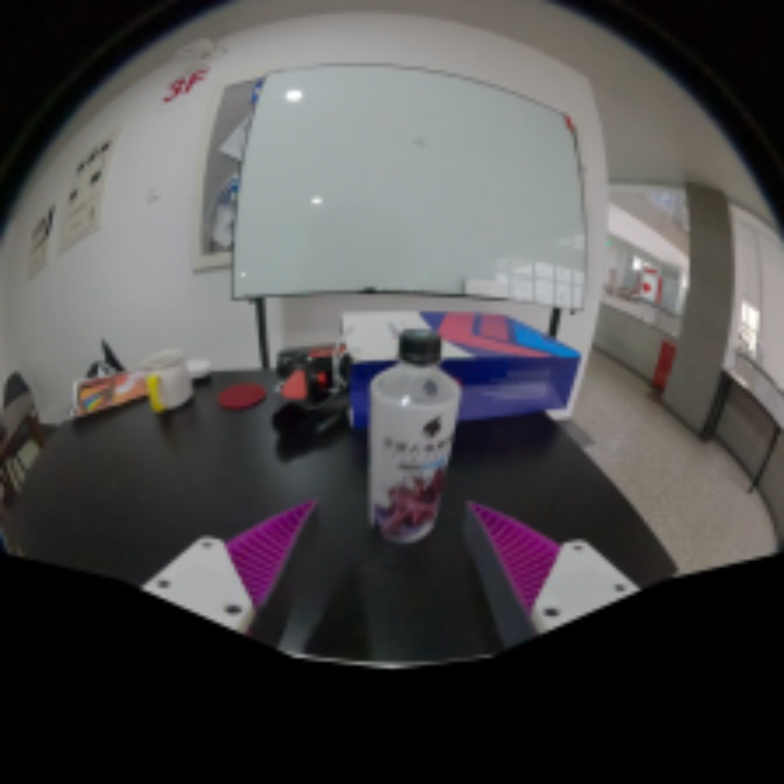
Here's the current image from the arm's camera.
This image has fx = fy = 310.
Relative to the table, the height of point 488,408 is 0.016 metres.
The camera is 0.243 metres above the table.
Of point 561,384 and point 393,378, point 561,384 is lower.
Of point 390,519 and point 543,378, point 543,378 is higher.
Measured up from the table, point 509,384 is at 0.058 metres.
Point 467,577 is 0.000 metres above the table.
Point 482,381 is 0.065 metres above the table.
